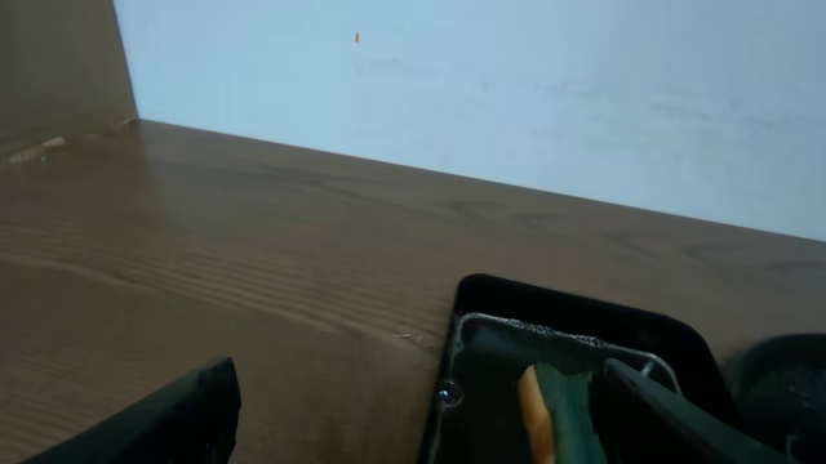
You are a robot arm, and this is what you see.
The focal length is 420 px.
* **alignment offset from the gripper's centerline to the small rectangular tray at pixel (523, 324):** right 8.8 cm / down 14.6 cm
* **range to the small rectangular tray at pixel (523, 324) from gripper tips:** 26.6 cm
